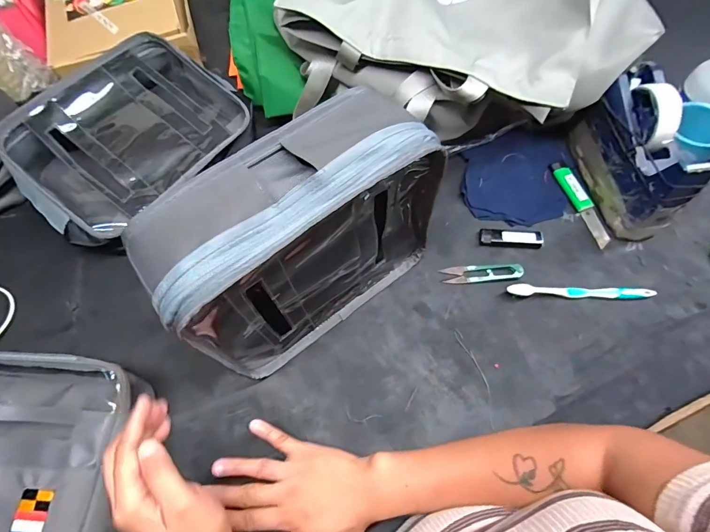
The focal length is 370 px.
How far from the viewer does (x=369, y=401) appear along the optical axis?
0.421 m

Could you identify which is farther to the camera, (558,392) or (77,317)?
(77,317)

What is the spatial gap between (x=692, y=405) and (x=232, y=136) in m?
0.643

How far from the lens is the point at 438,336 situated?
453 mm

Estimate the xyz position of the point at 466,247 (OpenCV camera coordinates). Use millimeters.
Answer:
(149, -24, 496)

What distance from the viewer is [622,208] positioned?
47.8 centimetres

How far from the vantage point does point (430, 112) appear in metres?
0.479

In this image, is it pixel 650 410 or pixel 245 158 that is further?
pixel 650 410

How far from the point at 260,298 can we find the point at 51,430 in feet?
0.802

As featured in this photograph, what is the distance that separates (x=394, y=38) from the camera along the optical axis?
0.465 meters

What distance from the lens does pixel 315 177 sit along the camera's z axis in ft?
0.917

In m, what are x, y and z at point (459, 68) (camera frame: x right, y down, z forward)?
(0.122, -0.230, 0.434)

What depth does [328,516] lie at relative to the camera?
33.5 centimetres

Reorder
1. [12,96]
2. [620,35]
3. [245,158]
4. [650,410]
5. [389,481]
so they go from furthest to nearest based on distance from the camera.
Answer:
[12,96] → [620,35] → [650,410] → [389,481] → [245,158]

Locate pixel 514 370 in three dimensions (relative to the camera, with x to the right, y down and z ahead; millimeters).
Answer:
(184, 121, 432)

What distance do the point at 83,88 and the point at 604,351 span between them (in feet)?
2.477

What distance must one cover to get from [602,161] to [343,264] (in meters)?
0.387

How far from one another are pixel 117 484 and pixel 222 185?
0.231 meters

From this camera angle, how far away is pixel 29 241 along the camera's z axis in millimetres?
521

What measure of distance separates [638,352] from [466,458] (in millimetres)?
265

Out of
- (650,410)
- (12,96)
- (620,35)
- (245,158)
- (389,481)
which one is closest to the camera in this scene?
(245,158)

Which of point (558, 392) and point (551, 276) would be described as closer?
point (558, 392)

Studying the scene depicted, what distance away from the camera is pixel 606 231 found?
501 mm
